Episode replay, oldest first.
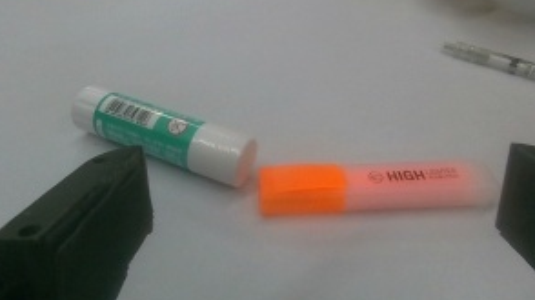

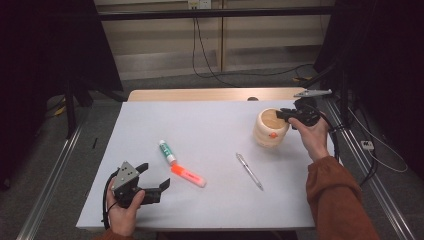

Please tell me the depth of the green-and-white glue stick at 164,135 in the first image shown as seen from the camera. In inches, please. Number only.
7.5
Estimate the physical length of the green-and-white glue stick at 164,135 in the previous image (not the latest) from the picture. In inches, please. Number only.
3.9
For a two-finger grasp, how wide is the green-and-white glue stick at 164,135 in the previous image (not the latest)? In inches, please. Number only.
1.0
